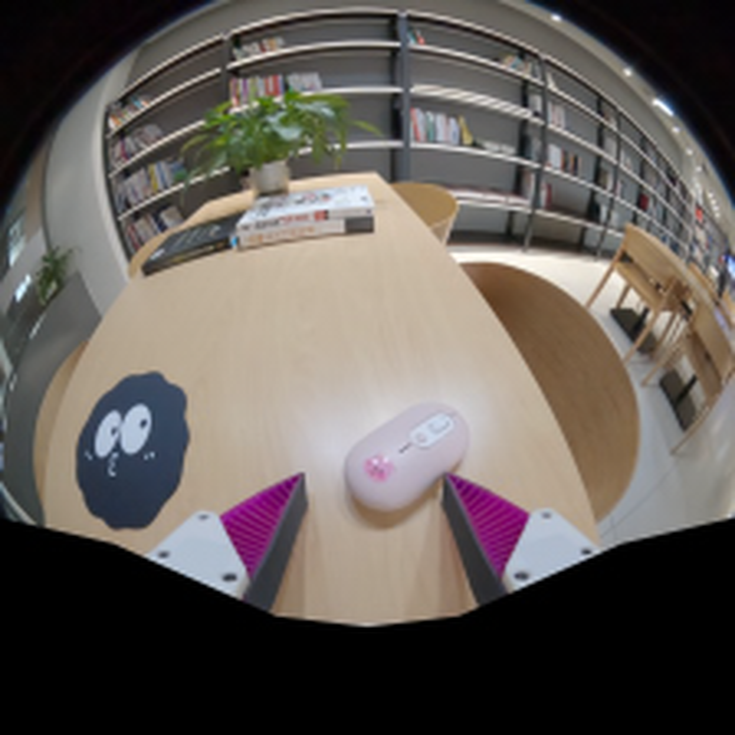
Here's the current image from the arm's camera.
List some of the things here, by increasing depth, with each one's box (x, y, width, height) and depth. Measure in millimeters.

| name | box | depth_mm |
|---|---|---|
| pink computer mouse | [345, 404, 124, 108] | 187 |
| wooden chair | [463, 262, 177, 260] | 348 |
| book | [236, 217, 138, 32] | 485 |
| book | [141, 213, 102, 63] | 486 |
| book | [236, 184, 138, 52] | 500 |
| wooden chair | [390, 180, 69, 63] | 803 |

